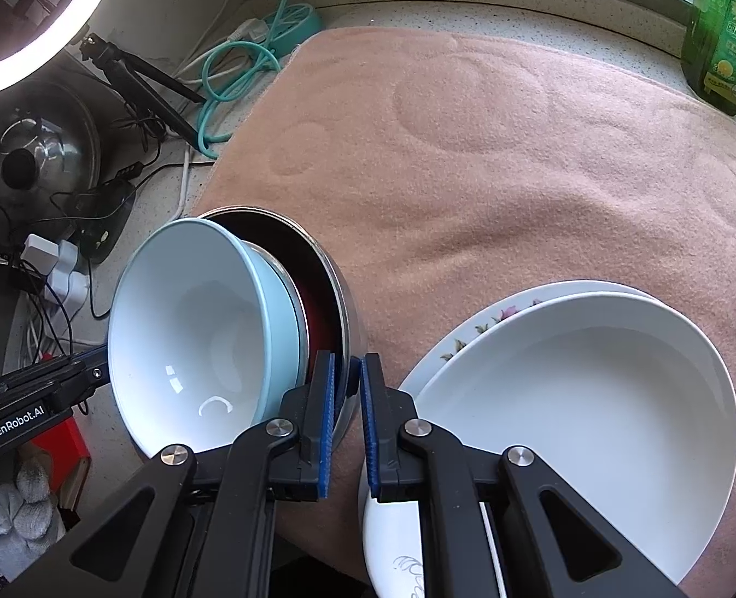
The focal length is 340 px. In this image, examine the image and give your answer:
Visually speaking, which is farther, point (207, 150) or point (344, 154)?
point (207, 150)

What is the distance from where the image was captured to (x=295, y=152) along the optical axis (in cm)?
24.3

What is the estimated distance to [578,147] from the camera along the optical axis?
0.581 feet

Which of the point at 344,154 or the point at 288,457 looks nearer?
the point at 288,457

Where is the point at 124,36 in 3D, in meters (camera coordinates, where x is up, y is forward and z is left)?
(0.352, 0.257, 0.324)

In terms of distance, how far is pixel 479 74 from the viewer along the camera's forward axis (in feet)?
0.705

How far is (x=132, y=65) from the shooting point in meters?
0.240

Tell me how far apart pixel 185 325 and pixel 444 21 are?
16.26 inches

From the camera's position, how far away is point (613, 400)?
0.435 ft

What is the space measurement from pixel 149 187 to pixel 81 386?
0.343 m

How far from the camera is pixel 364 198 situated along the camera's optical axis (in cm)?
21.4

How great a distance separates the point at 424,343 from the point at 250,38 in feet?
1.410

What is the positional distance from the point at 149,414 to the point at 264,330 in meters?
0.096

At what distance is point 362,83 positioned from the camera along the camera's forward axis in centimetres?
24.6

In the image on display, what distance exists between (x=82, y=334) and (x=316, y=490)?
1.491 ft

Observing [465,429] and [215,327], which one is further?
[215,327]

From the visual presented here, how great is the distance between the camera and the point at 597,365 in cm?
13.0

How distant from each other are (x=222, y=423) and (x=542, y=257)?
191 millimetres

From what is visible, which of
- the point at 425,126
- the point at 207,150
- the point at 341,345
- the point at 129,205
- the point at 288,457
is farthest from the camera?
the point at 129,205

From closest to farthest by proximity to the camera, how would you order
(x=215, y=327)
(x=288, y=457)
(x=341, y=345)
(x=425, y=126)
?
(x=288, y=457) < (x=341, y=345) < (x=215, y=327) < (x=425, y=126)

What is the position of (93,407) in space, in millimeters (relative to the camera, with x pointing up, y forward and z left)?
(-141, 293, 327)

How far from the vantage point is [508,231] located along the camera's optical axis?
0.180m

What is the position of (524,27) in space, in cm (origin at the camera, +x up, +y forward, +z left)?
(30.0, 25.7, -18.7)
